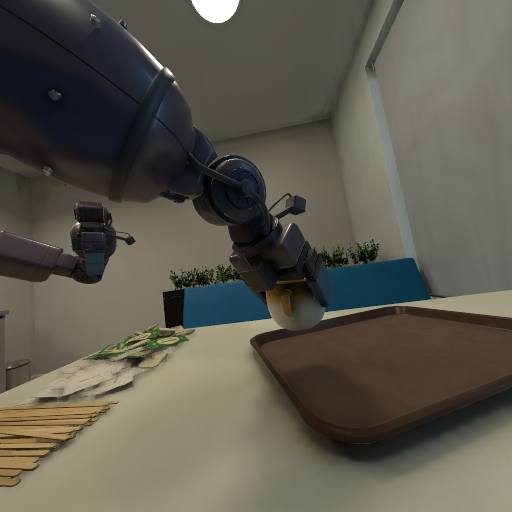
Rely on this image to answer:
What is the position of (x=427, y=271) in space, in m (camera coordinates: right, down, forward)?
(1.069, 0.097, 1.250)

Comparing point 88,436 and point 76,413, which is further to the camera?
point 76,413

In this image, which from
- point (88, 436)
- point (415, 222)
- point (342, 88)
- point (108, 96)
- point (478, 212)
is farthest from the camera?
point (342, 88)

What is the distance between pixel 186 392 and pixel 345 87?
255.3 centimetres

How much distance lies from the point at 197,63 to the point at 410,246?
6.881 ft

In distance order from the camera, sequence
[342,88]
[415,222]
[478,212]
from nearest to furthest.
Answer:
[478,212], [415,222], [342,88]

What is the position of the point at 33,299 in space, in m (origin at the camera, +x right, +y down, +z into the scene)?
(-2.777, 0.543, 2.501)

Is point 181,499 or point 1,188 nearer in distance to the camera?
point 181,499

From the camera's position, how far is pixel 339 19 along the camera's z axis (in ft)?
4.623

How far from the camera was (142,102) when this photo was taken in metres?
0.131

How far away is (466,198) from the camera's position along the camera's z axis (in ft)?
3.087

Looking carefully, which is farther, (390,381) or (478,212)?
(478,212)

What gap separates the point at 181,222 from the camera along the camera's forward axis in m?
2.401

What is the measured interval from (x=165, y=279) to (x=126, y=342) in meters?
1.958

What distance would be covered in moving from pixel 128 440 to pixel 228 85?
7.595 feet

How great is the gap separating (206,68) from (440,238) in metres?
2.064

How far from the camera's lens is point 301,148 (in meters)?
2.333

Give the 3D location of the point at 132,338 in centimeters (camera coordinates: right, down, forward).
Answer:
(-33.9, 22.7, 55.0)

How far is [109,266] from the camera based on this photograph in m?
2.444

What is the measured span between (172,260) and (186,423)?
2339 millimetres

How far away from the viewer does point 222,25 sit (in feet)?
4.433

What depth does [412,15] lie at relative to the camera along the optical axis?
1.086m

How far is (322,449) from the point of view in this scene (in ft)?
0.541
